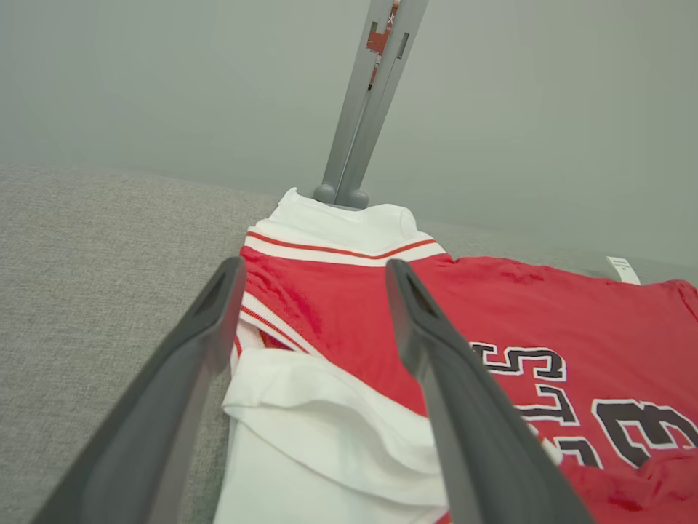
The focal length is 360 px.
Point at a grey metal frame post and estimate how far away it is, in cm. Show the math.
Pixel: (366, 102)
Endpoints: (346, 92), (389, 105)
Size in pixels = sqrt((389 - 346)^2 + (105 - 92)^2) = 45 px
Actual size: about 7.2 cm
Distance = focal length * actual size / size in pixels = 360 * 7.2 / 45 = 57.6 cm
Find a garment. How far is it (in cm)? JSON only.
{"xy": [635, 386], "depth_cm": 21.9}
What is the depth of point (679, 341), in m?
0.27
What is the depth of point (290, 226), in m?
0.26
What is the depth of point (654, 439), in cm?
19.0
